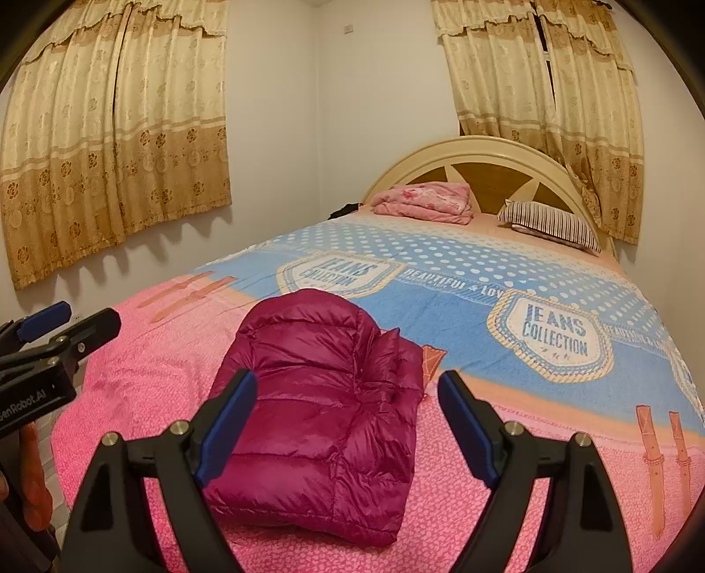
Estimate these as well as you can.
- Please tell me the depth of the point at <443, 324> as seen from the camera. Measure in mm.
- 507 millimetres
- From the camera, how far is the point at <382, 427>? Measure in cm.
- 21.7 centimetres
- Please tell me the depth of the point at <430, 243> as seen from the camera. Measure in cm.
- 97.3 centimetres
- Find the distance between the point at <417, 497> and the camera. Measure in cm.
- 21.5 centimetres
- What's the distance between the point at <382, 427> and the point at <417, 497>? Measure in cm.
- 9.9 centimetres
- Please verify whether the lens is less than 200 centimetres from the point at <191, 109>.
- yes
